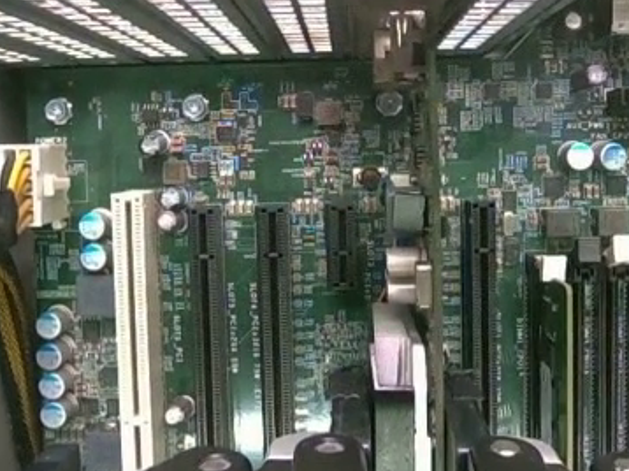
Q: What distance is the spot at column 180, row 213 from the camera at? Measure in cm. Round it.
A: 21 cm
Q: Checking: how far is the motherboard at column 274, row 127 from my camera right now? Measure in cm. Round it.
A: 21 cm
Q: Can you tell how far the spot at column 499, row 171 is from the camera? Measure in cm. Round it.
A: 21 cm
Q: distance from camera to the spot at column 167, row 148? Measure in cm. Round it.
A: 21 cm
